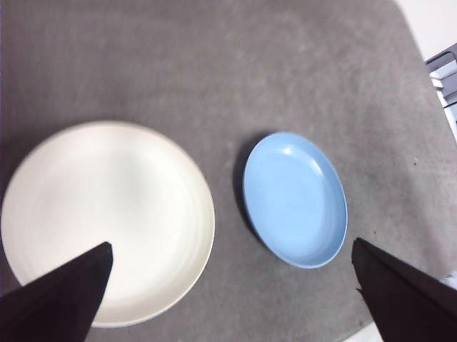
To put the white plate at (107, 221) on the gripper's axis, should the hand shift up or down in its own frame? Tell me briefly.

It's down.

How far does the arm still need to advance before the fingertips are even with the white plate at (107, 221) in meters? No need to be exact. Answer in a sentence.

The along-axis distance from the fingertips to the white plate works out to 0.20 metres.

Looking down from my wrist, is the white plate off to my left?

yep

